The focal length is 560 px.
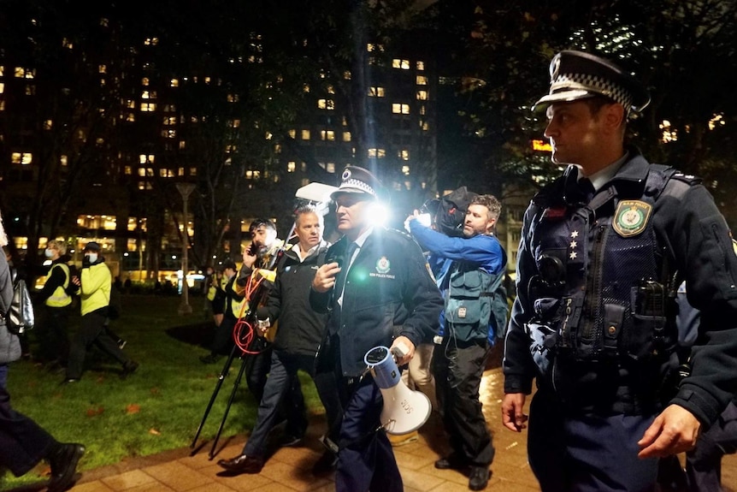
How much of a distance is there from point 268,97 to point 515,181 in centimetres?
1716

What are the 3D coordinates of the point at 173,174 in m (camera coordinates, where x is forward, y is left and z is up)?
(37.06, 12.76, 4.71)

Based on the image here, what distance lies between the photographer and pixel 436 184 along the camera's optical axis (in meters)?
23.2

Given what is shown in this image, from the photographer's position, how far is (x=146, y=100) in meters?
19.4

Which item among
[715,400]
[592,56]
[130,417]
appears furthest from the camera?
[130,417]

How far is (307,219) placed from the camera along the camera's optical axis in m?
5.09

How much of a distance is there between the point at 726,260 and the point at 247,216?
71573 millimetres

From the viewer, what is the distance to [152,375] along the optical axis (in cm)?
856

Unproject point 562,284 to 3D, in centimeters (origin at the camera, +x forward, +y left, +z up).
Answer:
(211, -72, -14)

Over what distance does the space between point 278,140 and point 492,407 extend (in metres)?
6.45

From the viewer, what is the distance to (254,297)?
17.6ft

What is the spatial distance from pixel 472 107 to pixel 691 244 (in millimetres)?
14322

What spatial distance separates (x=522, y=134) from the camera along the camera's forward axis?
39.4 feet

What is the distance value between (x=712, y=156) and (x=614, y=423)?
12.0 metres

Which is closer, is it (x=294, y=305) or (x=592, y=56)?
(x=592, y=56)

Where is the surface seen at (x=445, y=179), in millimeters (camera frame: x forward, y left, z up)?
(25609, -3508, 3023)

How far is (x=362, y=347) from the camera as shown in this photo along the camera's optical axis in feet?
11.3

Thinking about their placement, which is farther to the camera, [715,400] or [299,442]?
[299,442]

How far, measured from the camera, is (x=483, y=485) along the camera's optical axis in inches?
172

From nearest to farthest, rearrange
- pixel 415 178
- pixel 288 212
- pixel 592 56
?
pixel 592 56
pixel 415 178
pixel 288 212

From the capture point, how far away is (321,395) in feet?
14.6

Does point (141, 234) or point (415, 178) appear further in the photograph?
point (141, 234)

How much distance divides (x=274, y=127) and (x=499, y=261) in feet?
20.6
